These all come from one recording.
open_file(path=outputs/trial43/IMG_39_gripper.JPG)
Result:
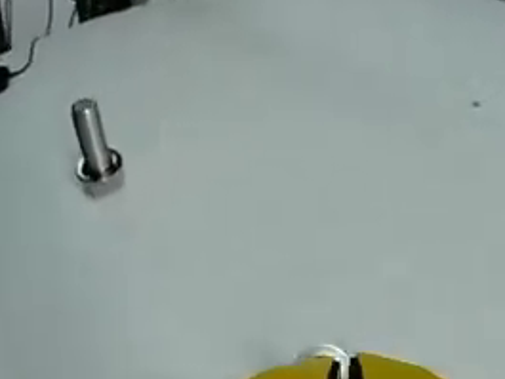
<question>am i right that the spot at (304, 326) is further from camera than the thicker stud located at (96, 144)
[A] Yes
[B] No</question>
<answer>[B]</answer>
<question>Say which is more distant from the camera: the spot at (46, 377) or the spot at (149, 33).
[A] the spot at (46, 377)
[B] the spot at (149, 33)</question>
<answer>[B]</answer>
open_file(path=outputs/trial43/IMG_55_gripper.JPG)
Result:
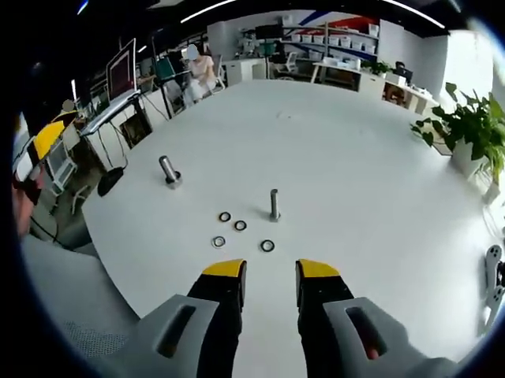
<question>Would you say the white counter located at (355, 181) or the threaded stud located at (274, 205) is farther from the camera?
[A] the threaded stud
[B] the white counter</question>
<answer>[B]</answer>
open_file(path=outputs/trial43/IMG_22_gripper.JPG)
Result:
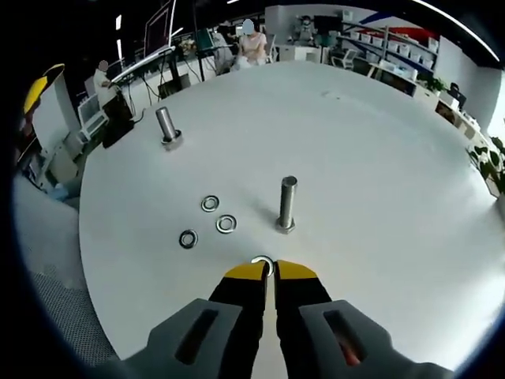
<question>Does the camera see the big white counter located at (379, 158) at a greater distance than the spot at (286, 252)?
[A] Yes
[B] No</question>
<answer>[A]</answer>
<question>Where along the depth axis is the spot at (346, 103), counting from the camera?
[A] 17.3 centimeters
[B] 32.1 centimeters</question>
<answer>[B]</answer>
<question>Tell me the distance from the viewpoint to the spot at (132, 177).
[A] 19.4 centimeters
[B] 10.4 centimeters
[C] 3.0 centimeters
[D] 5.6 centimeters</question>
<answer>[A]</answer>
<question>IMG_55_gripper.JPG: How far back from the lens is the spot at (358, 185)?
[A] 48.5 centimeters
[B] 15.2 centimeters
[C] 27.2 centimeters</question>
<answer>[C]</answer>
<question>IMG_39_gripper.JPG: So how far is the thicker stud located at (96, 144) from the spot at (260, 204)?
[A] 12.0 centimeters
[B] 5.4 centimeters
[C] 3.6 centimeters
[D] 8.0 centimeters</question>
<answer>[A]</answer>
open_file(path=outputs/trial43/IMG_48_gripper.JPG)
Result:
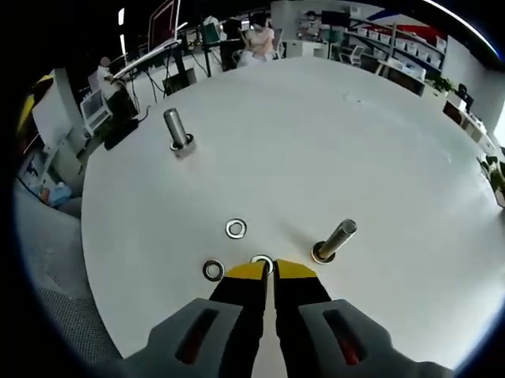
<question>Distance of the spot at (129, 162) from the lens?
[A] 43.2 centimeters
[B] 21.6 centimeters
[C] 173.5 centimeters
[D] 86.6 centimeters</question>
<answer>[B]</answer>
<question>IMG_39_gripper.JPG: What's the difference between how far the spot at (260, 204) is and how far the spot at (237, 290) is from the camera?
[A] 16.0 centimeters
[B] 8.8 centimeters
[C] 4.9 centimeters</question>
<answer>[C]</answer>
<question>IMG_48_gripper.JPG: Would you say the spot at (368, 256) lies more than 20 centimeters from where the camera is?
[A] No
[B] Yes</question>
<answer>[A]</answer>
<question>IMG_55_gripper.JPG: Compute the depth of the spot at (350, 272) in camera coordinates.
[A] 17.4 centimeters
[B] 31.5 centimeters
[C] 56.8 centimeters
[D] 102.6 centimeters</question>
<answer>[A]</answer>
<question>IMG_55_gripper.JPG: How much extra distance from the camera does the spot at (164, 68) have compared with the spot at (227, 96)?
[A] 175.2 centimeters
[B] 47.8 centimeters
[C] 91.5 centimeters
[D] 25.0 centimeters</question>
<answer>[B]</answer>
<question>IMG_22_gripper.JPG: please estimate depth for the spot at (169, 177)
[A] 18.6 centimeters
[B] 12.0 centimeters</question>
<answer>[A]</answer>
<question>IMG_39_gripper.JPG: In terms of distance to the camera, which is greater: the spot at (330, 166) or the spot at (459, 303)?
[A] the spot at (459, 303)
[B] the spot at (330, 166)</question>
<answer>[B]</answer>
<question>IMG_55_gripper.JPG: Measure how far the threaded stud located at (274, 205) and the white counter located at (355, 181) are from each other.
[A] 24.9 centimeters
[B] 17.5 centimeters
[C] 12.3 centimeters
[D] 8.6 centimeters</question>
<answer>[B]</answer>
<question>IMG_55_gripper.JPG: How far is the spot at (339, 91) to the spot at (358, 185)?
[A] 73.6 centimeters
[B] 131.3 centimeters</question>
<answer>[A]</answer>
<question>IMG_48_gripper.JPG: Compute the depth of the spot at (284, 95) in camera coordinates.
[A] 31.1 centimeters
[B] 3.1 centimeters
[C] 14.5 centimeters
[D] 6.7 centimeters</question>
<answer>[A]</answer>
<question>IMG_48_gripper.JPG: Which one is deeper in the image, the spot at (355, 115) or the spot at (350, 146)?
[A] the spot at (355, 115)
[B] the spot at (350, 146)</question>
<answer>[A]</answer>
